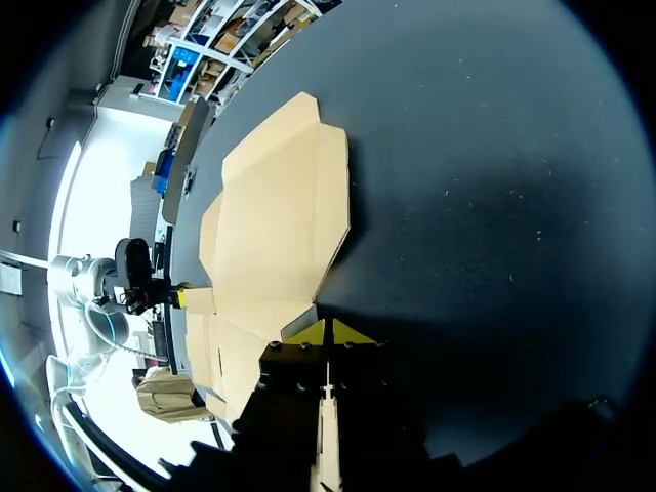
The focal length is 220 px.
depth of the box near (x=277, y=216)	17 centimeters
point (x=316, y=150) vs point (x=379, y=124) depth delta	3 centimeters
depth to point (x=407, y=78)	10 centimeters
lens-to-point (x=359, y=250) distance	12 centimeters
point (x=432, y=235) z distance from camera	9 centimeters
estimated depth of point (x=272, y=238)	17 centimeters
